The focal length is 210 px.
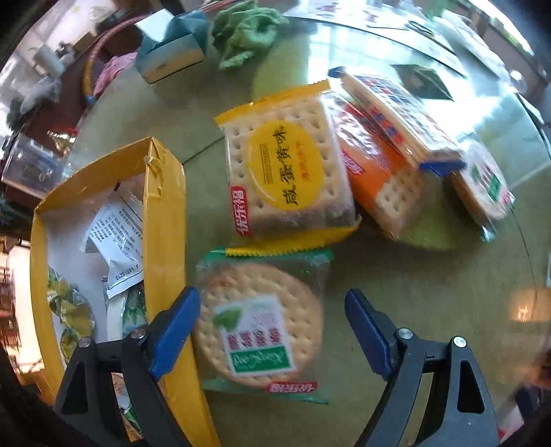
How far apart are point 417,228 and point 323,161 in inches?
3.67

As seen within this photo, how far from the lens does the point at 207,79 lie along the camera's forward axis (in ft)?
0.60

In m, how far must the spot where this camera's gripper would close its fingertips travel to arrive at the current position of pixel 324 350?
0.07

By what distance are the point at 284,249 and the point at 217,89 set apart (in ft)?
0.59

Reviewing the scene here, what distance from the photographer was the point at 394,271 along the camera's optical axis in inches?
5.76

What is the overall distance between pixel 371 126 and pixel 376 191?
1.91 inches

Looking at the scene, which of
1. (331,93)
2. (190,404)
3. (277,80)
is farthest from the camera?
(277,80)

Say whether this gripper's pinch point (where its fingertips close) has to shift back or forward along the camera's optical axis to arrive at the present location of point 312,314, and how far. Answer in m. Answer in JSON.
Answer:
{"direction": "back", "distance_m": 0.028}

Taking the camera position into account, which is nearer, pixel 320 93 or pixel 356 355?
pixel 320 93

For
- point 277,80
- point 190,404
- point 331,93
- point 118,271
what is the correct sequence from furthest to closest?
point 277,80, point 331,93, point 118,271, point 190,404

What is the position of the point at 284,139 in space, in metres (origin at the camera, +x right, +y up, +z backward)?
(0.006, 0.051, -0.110)

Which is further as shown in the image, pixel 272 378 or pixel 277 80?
pixel 277 80

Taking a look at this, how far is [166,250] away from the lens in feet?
0.34

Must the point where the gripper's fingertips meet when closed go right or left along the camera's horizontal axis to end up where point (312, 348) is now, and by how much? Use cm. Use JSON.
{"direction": "right", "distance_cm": 2.1}

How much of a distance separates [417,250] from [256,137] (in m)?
0.15

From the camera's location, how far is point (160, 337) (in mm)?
65

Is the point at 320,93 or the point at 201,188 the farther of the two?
the point at 201,188

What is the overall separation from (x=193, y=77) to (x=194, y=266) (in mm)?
213

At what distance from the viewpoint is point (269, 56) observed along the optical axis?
18.2cm

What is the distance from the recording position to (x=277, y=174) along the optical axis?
4.36 inches

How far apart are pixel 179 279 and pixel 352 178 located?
115 mm

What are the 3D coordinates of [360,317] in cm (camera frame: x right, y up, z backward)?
(3.9, -3.9, -8.5)

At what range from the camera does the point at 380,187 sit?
4.38 inches

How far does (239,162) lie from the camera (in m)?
0.12

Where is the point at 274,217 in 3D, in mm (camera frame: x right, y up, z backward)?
(1, 8, -112)

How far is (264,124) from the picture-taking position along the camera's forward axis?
113mm

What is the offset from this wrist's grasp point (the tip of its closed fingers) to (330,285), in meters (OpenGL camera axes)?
(0.043, -0.005, -0.021)
